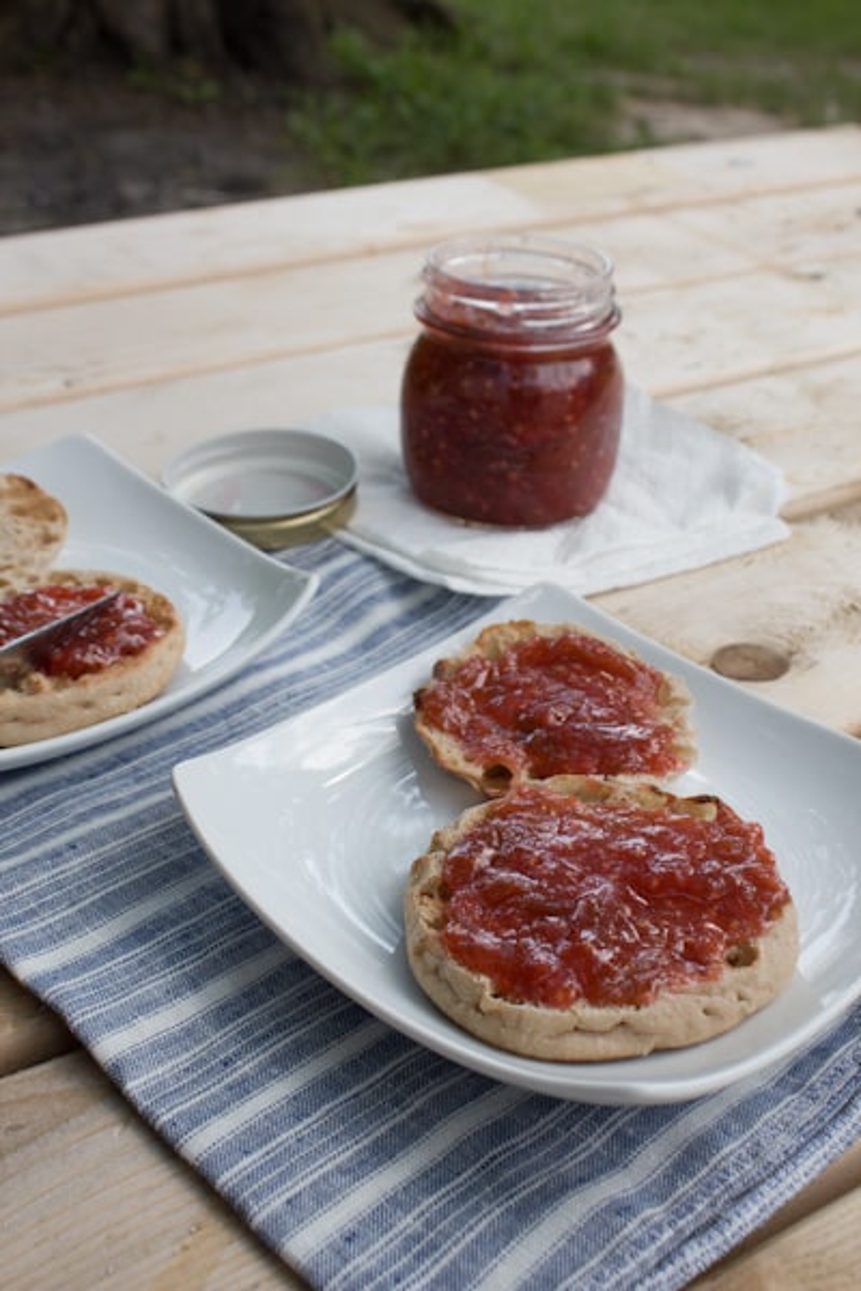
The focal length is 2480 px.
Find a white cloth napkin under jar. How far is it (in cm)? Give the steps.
Pixel: (597, 549)
Edges: (347, 523), (778, 502)
Size in the image = √((778 − 347)² + (523 − 502)²) = 432 px
Actual size ≈ 15.3 cm
Distance from the camera = focal length × actual size ÷ size in the image = 2480 × 15.3 ÷ 432 = 87.8 cm
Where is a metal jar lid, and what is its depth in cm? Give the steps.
Pixel: (267, 483)
Edges: (162, 476), (354, 489)
Size in the image = √((354 − 162)² + (489 − 476)²) = 192 px
Actual size ≈ 6.9 cm
Distance from the camera = focal length × actual size ÷ size in the image = 2480 × 6.9 ÷ 192 = 89.1 cm
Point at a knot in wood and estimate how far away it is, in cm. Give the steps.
Pixel: (750, 661)
Edges: (711, 659), (788, 663)
Size in the image = √((788 − 711)² + (663 − 659)²) = 77 px
Actual size ≈ 2.5 cm
Distance from the camera = focal length × actual size ÷ size in the image = 2480 × 2.5 ÷ 77 = 80.5 cm
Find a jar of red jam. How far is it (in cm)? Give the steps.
Pixel: (513, 381)
Edges: (504, 523), (524, 237)
Size in the image = √((524 − 504)² + (523 − 237)²) = 287 px
Actual size ≈ 9.9 cm
Distance from the camera = focal length × actual size ÷ size in the image = 2480 × 9.9 ÷ 287 = 85.5 cm
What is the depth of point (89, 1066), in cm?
65.0
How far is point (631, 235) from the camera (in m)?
1.14
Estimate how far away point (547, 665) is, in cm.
75.2
